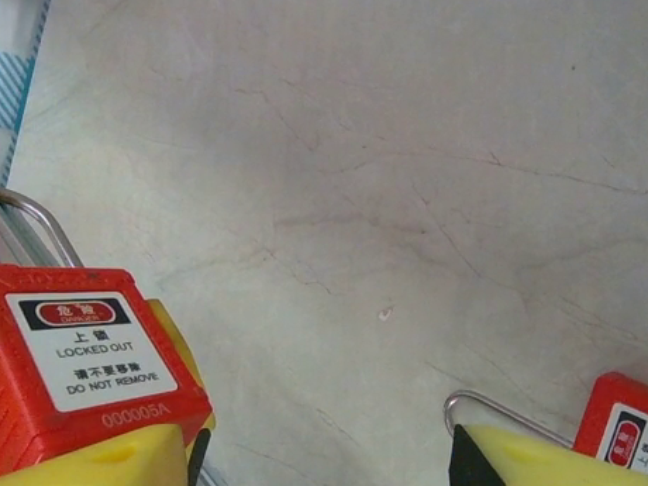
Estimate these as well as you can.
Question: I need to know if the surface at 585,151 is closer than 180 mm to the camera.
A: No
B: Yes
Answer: A

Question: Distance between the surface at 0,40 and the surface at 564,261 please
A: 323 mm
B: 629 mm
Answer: B

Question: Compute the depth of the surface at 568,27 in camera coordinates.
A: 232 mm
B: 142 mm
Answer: A

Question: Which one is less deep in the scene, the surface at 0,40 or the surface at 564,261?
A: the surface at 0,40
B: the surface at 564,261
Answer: B

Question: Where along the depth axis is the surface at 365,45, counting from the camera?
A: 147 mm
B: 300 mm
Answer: B

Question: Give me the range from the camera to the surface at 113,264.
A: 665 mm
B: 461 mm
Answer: B

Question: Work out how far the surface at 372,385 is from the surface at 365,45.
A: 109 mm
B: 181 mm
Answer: B

